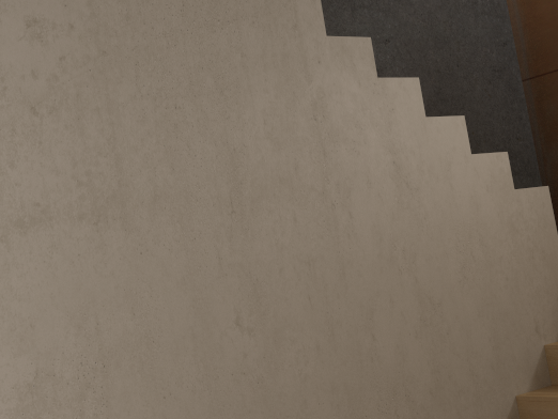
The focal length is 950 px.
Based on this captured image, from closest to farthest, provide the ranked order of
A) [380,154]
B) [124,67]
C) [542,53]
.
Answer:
[124,67] < [380,154] < [542,53]

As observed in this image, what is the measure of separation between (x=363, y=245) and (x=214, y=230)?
72 centimetres

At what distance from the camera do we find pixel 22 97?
3.09 m

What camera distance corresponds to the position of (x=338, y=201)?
384 centimetres

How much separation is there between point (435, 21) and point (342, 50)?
175cm

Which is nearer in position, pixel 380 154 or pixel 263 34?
pixel 263 34

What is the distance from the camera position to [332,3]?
5071 millimetres

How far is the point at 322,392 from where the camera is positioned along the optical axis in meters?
3.66

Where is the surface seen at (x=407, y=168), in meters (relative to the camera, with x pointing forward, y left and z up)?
(4.10, -0.55, 0.18)

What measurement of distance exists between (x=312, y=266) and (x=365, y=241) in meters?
0.30

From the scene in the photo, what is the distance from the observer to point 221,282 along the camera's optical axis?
345cm

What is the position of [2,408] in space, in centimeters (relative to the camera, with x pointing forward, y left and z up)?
(292, 85, -61)

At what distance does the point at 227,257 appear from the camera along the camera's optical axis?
11.4ft

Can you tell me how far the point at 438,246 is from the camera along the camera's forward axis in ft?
13.6

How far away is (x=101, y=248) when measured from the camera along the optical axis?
319 cm

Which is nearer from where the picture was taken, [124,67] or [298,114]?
[124,67]

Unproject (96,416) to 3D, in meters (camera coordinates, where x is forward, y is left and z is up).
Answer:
(3.10, 0.59, -0.67)

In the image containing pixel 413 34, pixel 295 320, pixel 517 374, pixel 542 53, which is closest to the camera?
pixel 295 320

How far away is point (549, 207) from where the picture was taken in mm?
4623

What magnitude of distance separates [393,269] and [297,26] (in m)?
1.08

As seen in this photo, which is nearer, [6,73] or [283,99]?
[6,73]

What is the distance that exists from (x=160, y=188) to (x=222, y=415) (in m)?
0.82

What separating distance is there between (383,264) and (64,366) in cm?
144
